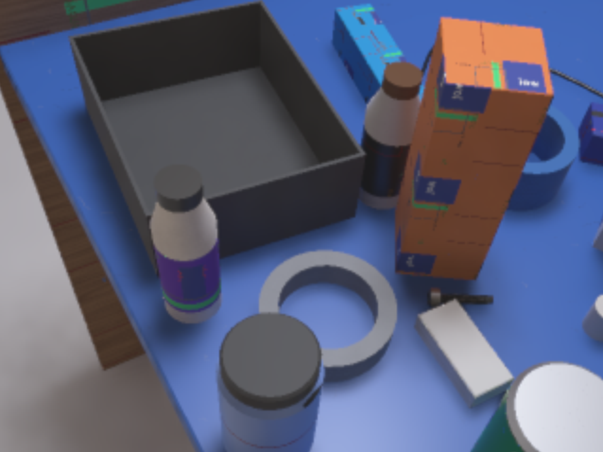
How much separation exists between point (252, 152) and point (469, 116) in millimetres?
259

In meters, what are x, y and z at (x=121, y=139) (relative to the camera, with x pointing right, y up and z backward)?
(-0.160, 0.077, -0.673)

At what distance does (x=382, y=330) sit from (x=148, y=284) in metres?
0.19

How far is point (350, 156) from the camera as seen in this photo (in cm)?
57.4

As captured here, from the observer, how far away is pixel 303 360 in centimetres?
41.0

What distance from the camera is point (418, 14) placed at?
83.0cm

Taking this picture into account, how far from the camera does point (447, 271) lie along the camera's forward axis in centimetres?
58.8

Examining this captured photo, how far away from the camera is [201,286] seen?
0.52 m

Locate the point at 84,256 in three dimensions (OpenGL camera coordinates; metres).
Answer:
(-0.298, -0.043, -1.018)

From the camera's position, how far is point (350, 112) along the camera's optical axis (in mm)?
719

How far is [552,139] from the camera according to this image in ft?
2.19

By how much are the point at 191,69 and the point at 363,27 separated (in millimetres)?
174

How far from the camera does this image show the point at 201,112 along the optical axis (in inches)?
27.63

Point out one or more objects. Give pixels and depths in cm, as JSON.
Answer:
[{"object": "bottle", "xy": [390, 135], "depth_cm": 57.4}, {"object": "block", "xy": [464, 352], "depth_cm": 52.8}]
